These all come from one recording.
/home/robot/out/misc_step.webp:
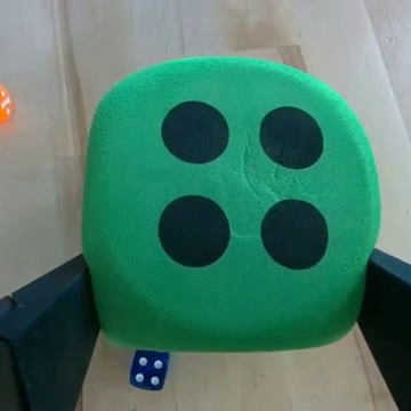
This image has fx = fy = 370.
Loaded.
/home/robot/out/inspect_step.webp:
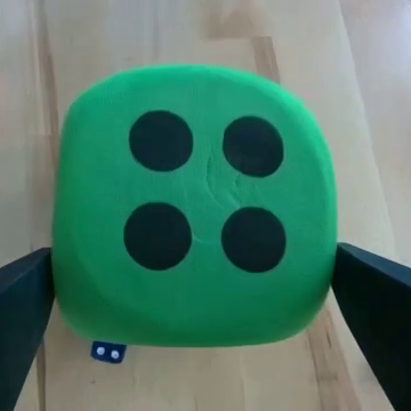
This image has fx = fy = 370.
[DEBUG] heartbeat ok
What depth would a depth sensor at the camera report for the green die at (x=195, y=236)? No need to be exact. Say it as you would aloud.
Ninety-five millimetres.
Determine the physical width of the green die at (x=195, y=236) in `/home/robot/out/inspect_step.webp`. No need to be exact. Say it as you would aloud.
Seventy-five millimetres.
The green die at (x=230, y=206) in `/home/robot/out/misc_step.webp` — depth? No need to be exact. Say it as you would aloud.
Ninety millimetres.
